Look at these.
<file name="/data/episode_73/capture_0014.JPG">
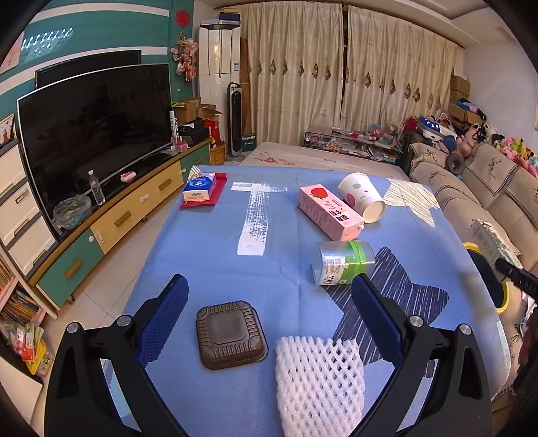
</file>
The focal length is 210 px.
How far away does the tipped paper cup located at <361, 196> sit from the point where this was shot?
326mm
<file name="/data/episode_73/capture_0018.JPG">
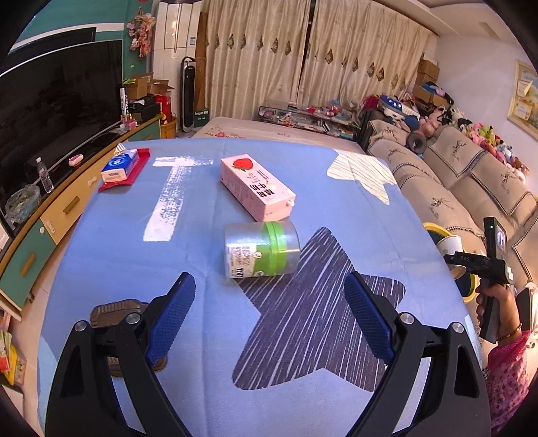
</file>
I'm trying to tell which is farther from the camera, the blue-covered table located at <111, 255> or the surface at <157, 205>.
the surface at <157, 205>
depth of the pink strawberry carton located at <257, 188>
252mm
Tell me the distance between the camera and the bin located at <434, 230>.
399mm
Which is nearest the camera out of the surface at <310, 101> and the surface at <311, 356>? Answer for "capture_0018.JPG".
the surface at <311, 356>
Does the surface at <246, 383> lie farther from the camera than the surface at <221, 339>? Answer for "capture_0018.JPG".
no
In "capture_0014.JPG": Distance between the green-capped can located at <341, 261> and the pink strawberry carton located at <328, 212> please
103mm
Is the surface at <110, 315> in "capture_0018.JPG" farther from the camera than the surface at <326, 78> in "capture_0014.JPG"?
no
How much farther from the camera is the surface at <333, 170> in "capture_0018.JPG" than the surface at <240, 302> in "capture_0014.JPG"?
195mm
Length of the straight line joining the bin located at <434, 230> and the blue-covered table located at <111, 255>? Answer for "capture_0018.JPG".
638mm
